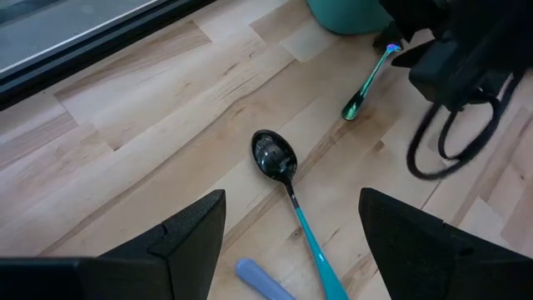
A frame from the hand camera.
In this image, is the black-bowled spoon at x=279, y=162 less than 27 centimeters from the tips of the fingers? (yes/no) Yes
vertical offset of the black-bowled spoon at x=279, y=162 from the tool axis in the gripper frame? Down by 4.8 centimeters
